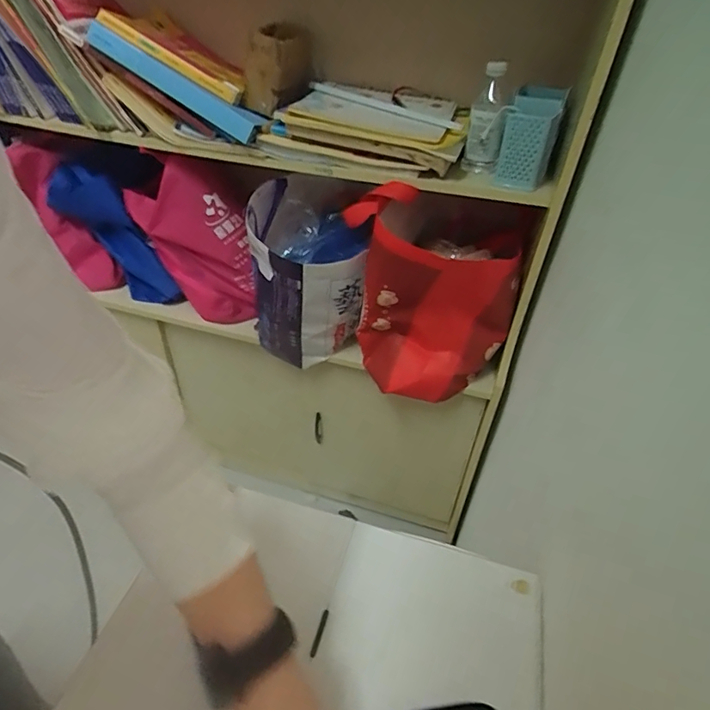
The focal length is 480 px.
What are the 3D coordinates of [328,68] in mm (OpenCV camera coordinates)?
(-62, -675, 1132)

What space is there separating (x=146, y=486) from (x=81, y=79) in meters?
0.920

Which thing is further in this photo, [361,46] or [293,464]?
[293,464]

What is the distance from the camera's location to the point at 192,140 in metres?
0.905

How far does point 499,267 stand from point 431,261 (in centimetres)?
12.4

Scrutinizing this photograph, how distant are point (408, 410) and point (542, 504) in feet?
1.153

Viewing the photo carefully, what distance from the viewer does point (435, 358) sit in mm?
951

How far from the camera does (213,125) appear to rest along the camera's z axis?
864 millimetres

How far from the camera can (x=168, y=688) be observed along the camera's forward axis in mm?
446

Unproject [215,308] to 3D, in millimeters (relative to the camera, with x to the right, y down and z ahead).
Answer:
(-317, -106, 1090)

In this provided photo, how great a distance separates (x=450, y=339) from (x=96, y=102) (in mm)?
810

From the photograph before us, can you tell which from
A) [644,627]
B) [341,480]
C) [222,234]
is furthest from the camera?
[341,480]

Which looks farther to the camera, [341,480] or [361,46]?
[341,480]

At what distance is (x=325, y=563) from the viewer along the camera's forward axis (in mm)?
506

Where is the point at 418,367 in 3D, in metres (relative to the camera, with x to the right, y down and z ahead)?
(0.125, 0.025, 0.954)

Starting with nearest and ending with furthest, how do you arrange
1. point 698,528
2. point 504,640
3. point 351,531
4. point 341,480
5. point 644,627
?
point 504,640 < point 351,531 < point 698,528 < point 644,627 < point 341,480

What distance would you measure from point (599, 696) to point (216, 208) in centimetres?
119.8

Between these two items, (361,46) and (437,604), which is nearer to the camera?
(437,604)

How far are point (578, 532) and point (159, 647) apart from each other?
0.713 meters

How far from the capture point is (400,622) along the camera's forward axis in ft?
1.575

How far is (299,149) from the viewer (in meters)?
0.863

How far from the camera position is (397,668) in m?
0.461

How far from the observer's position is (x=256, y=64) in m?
0.829
